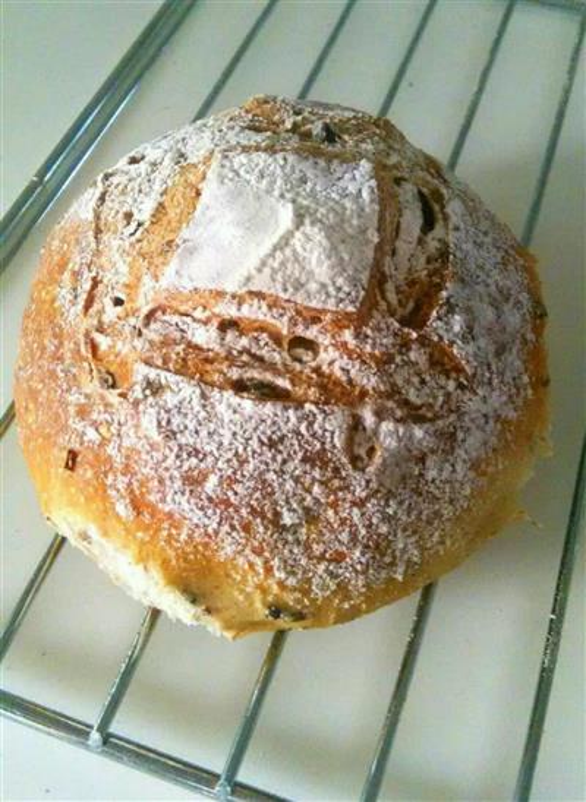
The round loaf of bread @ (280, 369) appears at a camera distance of 0.446 m.
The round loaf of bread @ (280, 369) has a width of 0.178 m.
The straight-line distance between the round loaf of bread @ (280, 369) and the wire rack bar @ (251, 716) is 0.123 m.
